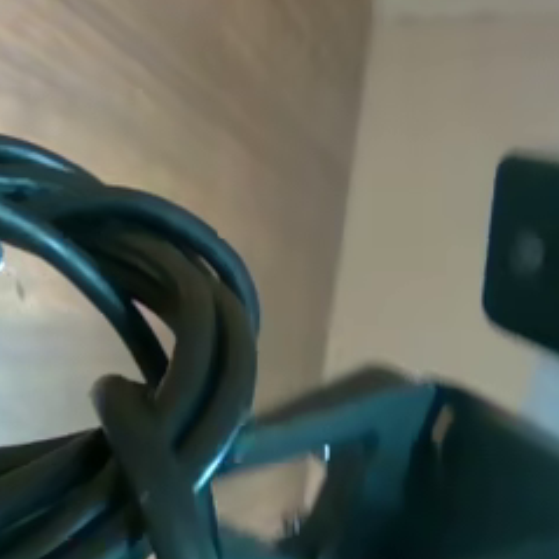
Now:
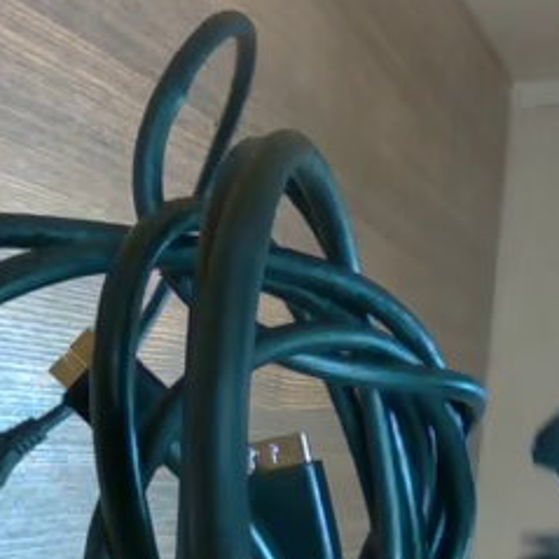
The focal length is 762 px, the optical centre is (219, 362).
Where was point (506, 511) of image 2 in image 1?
hidden
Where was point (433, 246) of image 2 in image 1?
[288, 154]
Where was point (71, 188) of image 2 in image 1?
out of view
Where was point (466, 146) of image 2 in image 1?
[326, 49]
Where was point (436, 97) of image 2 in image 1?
out of view
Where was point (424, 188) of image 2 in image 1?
[281, 91]
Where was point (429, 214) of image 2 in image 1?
[284, 119]
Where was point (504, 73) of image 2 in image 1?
out of view
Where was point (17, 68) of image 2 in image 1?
out of view
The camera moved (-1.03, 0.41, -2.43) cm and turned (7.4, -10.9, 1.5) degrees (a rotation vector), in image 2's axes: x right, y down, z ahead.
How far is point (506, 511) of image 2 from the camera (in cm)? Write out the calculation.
Match in image 1: hidden, so can't triangulate
Depth by eye: about 84.2 cm
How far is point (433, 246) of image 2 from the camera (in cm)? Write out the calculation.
Match in image 1: (288, 154)
Lens distortion: small
With the camera's turn undone = (288, 154) rotated by (-7.4, 10.9, -1.5) degrees = (430, 248)
Shift in x = 430 - 433 = -3 px, too small to triangulate
Depth by eye: about 68.6 cm
